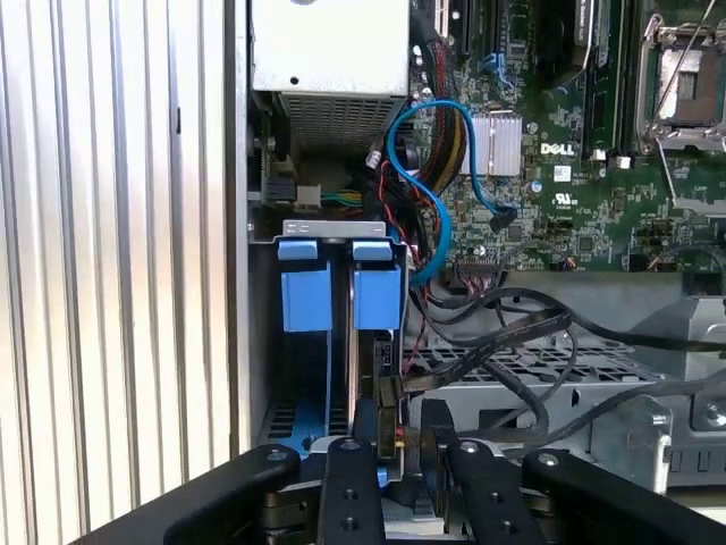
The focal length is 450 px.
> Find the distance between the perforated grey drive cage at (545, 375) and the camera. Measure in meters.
0.282
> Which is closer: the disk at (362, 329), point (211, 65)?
disk at (362, 329)
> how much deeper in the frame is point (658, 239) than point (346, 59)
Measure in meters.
0.173
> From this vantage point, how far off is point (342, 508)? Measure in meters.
0.086
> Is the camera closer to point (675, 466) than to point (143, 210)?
yes
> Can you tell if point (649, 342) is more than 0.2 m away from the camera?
yes
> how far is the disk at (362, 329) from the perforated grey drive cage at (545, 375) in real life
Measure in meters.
0.145
